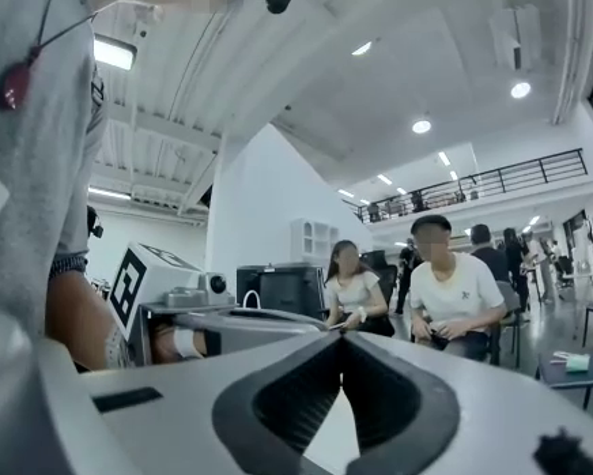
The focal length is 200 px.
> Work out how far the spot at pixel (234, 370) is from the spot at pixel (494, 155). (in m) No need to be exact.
around 7.3m
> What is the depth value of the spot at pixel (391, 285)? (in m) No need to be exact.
around 1.5m
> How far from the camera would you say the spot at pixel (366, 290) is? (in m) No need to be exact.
around 1.4m
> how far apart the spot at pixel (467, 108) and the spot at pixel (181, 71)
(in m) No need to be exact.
around 6.9m
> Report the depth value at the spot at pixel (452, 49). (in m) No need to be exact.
around 2.6m
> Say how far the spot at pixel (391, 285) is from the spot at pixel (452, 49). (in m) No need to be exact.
around 5.3m
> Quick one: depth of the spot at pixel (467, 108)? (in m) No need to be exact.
around 4.0m
